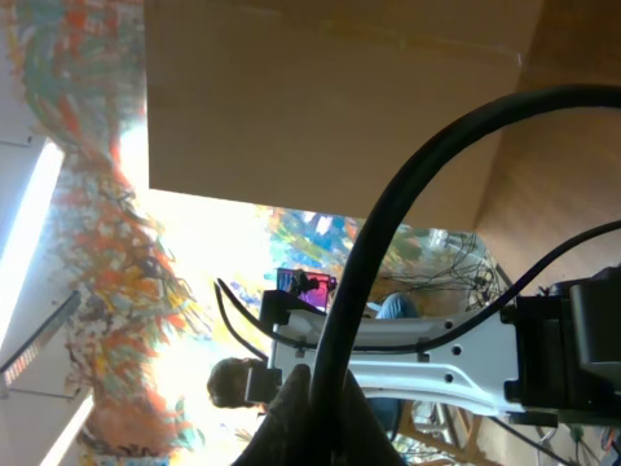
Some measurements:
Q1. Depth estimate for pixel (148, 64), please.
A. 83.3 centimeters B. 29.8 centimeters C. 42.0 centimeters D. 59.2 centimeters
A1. A

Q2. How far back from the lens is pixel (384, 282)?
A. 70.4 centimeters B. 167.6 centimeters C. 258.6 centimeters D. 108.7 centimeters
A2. C

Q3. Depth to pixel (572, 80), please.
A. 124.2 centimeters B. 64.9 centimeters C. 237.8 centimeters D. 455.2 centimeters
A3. B

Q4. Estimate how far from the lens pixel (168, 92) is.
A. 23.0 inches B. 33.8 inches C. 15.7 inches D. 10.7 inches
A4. B

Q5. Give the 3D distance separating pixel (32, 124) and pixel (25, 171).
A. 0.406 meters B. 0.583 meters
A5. A

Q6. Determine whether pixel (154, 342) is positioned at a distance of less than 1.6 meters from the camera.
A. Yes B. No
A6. B

